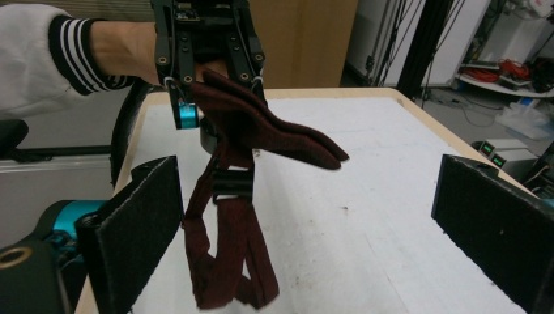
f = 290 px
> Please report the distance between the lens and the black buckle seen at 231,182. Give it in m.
0.12 metres.
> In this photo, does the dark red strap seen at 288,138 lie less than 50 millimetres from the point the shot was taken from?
No.
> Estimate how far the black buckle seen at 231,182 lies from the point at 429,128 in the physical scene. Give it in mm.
513 millimetres.
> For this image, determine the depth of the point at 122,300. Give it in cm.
6 centimetres.
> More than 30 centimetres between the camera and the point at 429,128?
Yes.
